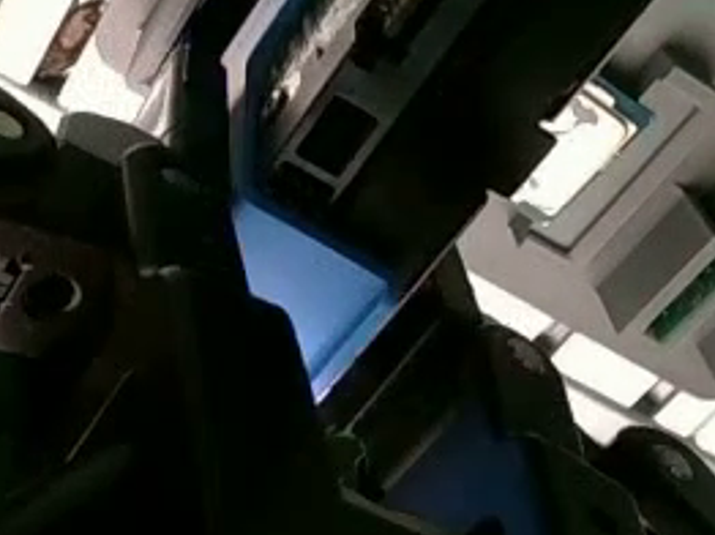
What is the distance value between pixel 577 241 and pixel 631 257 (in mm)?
17

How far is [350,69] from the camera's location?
0.121 m

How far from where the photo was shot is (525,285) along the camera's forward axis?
300 millimetres

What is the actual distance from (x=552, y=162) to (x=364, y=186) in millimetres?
154

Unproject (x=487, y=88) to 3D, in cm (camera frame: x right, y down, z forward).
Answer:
(1.4, -1.9, 12.0)

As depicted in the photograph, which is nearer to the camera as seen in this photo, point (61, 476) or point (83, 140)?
point (61, 476)

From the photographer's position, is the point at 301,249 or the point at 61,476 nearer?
the point at 61,476

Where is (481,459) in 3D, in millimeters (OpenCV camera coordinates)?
(13, 20, 115)

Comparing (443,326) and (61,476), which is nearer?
(61,476)

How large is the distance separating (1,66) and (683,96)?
0.549 ft

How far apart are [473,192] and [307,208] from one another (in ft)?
0.061

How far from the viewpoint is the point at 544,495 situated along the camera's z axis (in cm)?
10.2

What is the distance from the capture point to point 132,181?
11.3 centimetres

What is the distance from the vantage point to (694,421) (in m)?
0.340

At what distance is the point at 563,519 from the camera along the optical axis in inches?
3.89

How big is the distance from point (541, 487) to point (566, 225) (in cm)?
18.5

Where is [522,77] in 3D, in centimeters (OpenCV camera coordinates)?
(1.7, -2.0, 12.0)

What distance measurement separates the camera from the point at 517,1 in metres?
0.117

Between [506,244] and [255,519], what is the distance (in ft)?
0.728

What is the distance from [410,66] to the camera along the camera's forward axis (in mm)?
120

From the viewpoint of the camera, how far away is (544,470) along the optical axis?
0.106m
